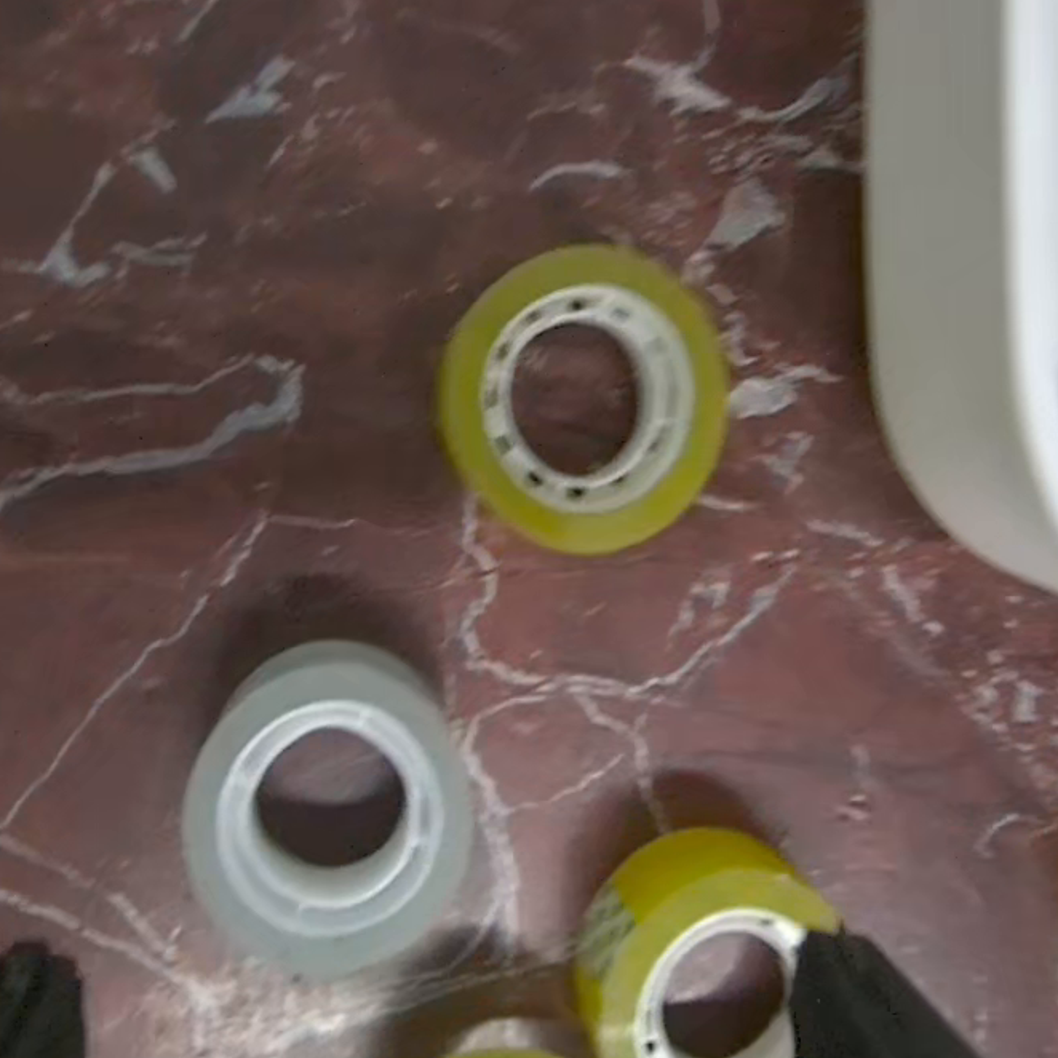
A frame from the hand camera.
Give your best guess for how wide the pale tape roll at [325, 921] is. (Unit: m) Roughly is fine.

0.05 m.

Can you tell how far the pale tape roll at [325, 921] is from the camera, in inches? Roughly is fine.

7 in.

